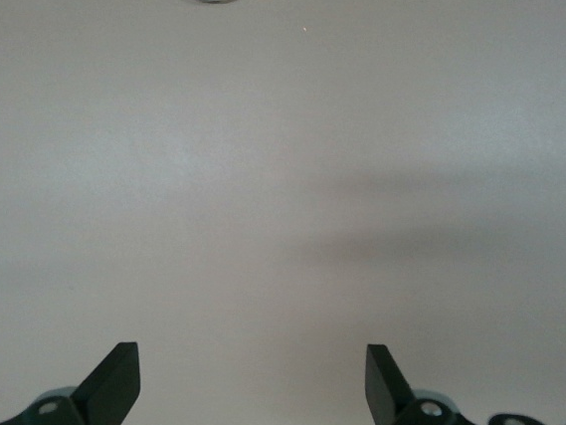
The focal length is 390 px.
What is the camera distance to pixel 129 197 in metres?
0.563

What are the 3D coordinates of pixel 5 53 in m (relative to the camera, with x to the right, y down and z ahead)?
(-0.398, -0.228, 0.550)

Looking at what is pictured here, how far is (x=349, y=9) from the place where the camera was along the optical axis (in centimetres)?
53.1

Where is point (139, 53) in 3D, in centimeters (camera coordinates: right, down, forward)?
(-20.2, -22.4, 54.3)

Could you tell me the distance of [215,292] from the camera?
1.886 feet

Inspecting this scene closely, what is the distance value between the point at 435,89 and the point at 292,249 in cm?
29.7

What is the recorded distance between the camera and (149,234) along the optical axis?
0.568 m

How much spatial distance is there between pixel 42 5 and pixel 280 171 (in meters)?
0.409

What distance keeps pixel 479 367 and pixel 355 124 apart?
0.404m

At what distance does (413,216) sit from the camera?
1.811ft

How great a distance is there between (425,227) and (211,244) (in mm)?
310

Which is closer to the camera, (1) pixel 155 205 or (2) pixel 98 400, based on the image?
(2) pixel 98 400

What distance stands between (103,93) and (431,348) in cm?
60.7

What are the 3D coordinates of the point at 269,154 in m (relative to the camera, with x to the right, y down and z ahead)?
(-0.020, -0.082, 0.550)

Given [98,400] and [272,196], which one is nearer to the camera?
[98,400]

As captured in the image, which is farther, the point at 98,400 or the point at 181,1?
the point at 181,1

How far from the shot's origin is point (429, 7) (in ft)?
1.729

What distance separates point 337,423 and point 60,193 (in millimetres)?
548

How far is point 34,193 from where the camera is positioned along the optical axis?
0.567 m

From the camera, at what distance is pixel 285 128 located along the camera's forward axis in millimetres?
546

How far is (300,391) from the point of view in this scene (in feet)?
1.923
